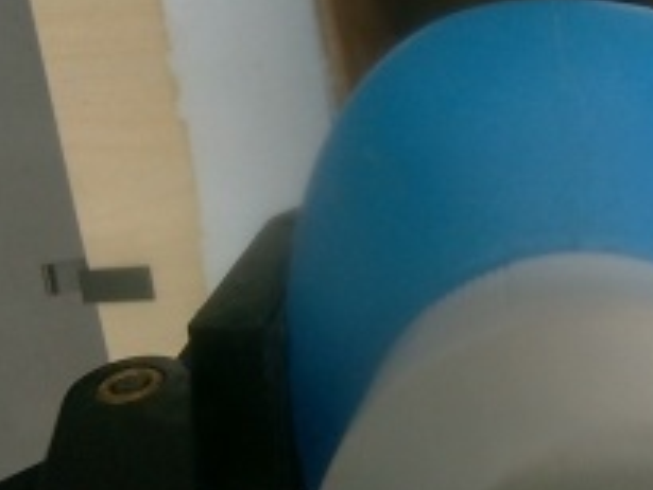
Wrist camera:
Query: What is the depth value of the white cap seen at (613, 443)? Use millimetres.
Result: roughly 51 mm
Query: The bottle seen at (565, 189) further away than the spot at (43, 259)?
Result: no
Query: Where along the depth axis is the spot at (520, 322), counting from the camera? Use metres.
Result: roughly 0.062 m
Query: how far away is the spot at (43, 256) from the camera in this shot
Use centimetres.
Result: roughly 121.9 cm
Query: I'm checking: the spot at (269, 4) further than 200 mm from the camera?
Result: yes
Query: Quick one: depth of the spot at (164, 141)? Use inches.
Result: roughly 16.3 in
